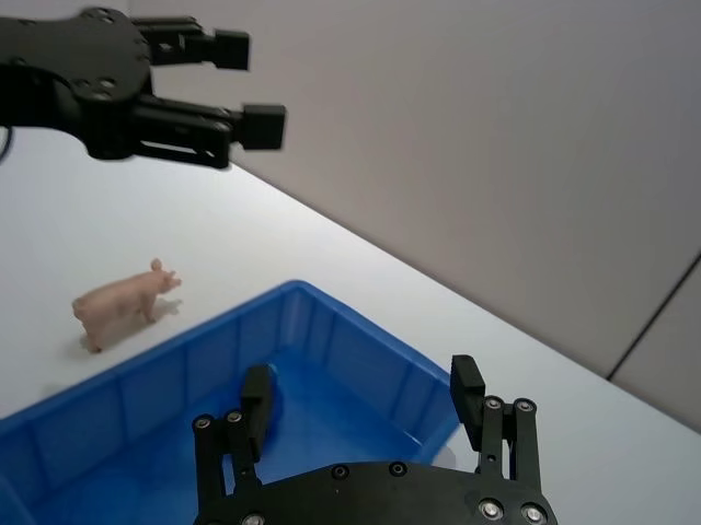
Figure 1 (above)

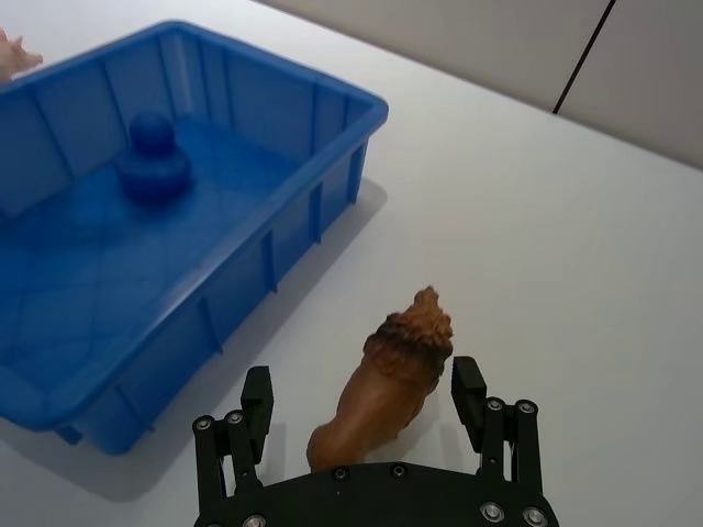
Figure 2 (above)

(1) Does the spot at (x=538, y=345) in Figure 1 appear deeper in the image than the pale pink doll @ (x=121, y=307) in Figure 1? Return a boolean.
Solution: True
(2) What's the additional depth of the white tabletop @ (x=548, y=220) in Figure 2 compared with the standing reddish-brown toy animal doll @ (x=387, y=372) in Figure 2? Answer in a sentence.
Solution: From the viewpoint, the white tabletop @ (x=548, y=220) in Figure 2 is farther than the standing reddish-brown toy animal doll @ (x=387, y=372) in Figure 2 by approximately 155 millimeters.
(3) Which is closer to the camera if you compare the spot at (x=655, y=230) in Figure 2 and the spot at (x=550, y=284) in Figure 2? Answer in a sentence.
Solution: Comparing the spot at (x=655, y=230) in Figure 2 and the spot at (x=550, y=284) in Figure 2, the smaller distance from the camera belongs to the spot at (x=550, y=284) in Figure 2.
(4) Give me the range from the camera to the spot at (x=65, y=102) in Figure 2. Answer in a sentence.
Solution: The camera sees the spot at (x=65, y=102) in Figure 2 at a depth of 258 millimeters.
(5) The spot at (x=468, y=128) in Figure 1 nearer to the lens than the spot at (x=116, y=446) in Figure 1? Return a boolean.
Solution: False
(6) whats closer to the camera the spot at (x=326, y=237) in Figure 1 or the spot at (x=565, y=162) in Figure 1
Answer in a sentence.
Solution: Comparing how far the spot at (x=326, y=237) in Figure 1 and the spot at (x=565, y=162) in Figure 1 are from the camera, the nearer is the spot at (x=565, y=162) in Figure 1.
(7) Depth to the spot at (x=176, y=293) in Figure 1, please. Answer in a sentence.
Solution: The estimated depth of the spot at (x=176, y=293) in Figure 1 from the camera is 441 millimeters.
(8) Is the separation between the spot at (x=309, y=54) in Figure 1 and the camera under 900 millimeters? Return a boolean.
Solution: True
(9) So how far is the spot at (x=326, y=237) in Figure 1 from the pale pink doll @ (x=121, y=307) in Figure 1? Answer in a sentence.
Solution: As the crow flies, the spot at (x=326, y=237) in Figure 1 to the pale pink doll @ (x=121, y=307) in Figure 1 is 299 millimeters.
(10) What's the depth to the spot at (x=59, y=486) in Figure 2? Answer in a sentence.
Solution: The camera sees the spot at (x=59, y=486) in Figure 2 at a depth of 179 millimeters.
